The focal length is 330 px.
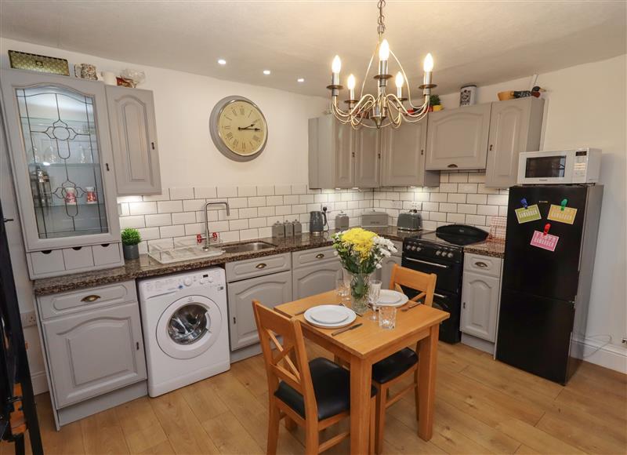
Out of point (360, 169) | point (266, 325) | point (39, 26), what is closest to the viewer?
point (266, 325)

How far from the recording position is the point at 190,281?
7.84ft

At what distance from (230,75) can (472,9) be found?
1.97 meters

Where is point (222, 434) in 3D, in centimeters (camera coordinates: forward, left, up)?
(202, 56, -127)

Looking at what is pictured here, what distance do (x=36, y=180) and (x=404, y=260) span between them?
3.00 metres

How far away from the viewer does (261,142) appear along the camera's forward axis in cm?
328

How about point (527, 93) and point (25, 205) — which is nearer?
point (25, 205)

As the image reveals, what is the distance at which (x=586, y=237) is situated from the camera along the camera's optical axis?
234cm

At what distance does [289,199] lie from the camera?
11.8ft

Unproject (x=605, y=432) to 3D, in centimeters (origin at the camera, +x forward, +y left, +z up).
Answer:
(201, -178, -125)

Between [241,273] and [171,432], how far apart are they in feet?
3.76

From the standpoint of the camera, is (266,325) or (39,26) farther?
(39,26)

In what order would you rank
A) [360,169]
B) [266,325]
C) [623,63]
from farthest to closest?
[360,169] > [623,63] > [266,325]

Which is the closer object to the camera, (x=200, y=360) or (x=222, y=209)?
(x=200, y=360)

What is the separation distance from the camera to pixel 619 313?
8.65 feet

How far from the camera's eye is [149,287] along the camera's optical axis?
223cm

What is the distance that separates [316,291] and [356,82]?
78.4 inches

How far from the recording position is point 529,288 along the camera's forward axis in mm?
2531

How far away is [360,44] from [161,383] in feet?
8.91

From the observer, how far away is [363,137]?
146 inches

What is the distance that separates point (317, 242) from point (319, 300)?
3.88 feet

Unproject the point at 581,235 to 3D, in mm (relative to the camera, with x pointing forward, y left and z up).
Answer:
(2260, -1841, -56)

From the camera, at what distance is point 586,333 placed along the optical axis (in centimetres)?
281
